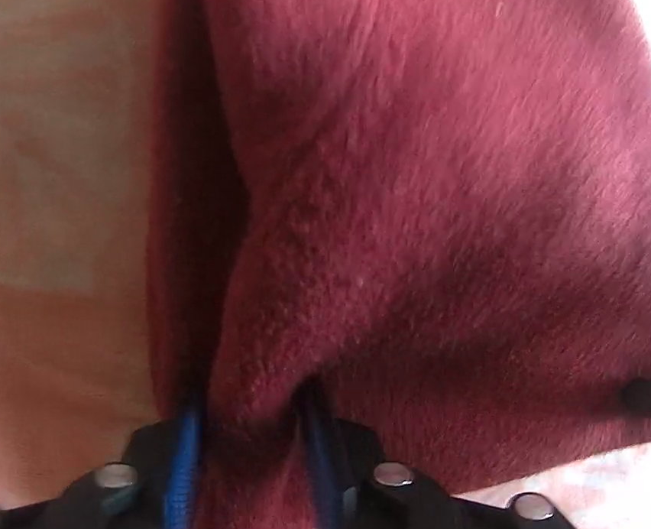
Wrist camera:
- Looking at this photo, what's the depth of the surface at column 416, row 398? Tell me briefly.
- 0.127 meters, roughly.
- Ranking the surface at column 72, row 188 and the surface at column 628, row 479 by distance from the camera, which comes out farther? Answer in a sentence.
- The surface at column 628, row 479 is deeper.
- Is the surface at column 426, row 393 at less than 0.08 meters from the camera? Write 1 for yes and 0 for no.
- 0
